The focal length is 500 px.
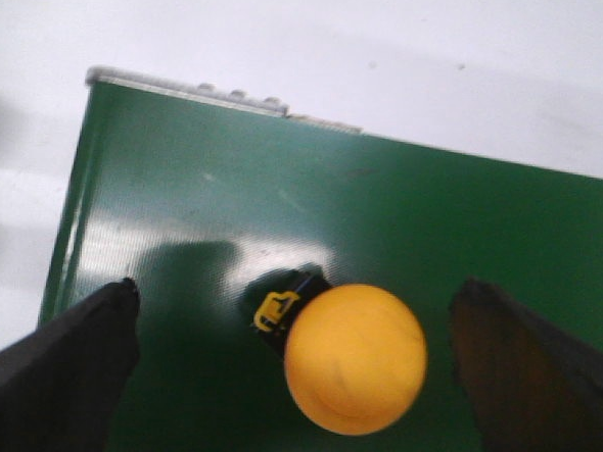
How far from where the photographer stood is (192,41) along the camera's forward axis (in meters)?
0.269

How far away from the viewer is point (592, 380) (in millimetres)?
73

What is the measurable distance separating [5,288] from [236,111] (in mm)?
148

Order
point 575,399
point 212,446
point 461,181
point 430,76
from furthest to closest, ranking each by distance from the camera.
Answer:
1. point 430,76
2. point 461,181
3. point 212,446
4. point 575,399

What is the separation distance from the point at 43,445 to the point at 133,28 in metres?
0.238

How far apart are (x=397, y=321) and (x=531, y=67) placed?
0.755 feet

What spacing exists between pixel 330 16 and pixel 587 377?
0.836 ft

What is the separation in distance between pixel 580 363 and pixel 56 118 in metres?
0.255

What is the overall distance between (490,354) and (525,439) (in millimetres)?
17

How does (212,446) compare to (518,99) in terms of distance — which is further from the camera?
(518,99)

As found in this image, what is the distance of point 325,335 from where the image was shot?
14.4 centimetres

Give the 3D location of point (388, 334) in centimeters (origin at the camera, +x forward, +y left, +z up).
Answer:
(14.5, -2.5, -3.1)

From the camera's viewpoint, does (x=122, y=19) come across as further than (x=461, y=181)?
Yes

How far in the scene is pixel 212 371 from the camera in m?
0.195

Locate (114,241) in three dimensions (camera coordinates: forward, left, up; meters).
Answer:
(0.191, 0.071, -0.006)

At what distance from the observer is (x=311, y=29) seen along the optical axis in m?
0.282

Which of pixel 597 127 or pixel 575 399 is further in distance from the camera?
pixel 597 127

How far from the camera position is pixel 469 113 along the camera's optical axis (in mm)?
296

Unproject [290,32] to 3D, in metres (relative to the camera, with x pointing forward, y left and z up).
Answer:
(0.279, 0.006, 0.110)

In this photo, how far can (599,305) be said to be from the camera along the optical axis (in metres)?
0.226

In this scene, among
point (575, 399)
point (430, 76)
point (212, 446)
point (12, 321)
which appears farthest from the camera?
point (430, 76)

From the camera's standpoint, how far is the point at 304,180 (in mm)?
205

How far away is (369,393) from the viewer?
141mm
